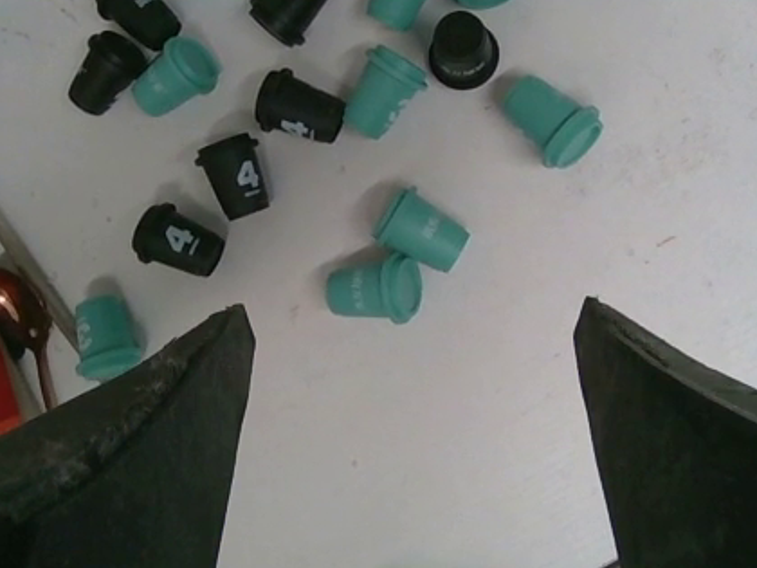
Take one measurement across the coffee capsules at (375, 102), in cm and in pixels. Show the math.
Physical span ~ 4.4 cm
Endpoints: (357, 130), (405, 58)
Span in the image = sqrt((405 - 357)**2 + (130 - 58)**2) = 87 px
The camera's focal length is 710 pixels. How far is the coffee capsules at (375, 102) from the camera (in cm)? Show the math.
Depth = focal length * physical span / span in the image = 710 * 4.4 / 87 = 35.9 cm
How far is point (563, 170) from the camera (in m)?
0.363
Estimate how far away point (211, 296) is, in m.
0.410
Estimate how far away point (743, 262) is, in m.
0.340
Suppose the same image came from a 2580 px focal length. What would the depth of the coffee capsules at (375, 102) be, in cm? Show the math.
Depth = focal length * physical span / span in the image = 2580 * 4.4 / 87 = 130.5 cm
